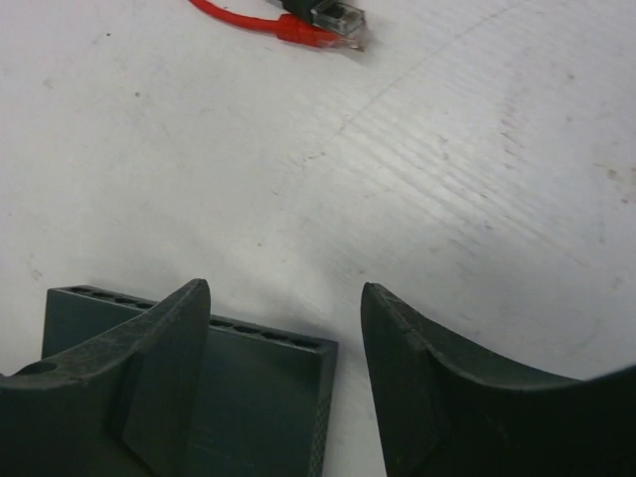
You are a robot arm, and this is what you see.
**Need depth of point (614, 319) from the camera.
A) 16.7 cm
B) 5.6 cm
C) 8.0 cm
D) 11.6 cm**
A

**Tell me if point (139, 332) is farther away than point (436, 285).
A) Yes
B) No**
B

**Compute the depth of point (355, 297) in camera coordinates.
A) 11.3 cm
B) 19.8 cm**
B

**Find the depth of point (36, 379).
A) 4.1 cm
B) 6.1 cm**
B

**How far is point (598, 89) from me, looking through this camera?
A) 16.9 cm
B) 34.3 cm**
A

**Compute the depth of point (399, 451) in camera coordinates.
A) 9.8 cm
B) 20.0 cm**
A

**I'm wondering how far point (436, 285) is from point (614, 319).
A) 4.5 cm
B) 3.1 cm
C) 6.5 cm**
C

